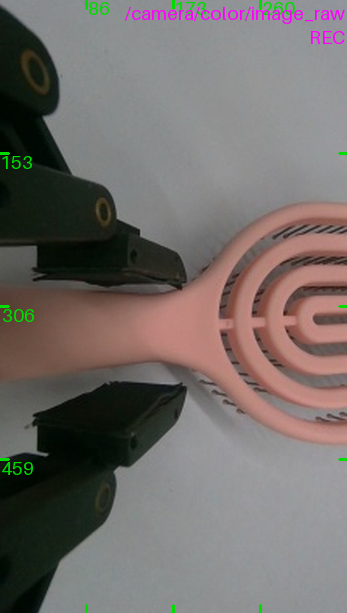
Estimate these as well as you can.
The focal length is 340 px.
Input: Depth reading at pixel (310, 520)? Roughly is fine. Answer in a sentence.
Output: The depth of pixel (310, 520) is 14 cm.
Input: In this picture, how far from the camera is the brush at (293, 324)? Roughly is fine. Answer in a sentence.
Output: The scene depth at the brush at (293, 324) is 9 cm.
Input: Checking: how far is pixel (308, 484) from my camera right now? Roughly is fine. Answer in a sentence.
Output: Relative to the camera, pixel (308, 484) sits at a depth of 14 cm.
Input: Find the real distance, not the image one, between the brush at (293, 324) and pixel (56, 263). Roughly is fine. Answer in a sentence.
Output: The segment joining the brush at (293, 324) and pixel (56, 263) has a length of 6 cm.
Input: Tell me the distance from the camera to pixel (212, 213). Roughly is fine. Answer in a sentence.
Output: The depth of pixel (212, 213) is 13 cm.
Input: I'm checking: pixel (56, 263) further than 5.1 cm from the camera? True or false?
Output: True.
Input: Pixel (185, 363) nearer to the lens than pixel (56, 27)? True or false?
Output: True.
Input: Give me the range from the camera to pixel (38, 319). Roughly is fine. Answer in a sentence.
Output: From the viewpoint of this photo, pixel (38, 319) is 8 cm away.
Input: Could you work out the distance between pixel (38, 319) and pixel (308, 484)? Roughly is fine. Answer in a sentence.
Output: A straight line from pixel (38, 319) to pixel (308, 484) would be 13 cm long.
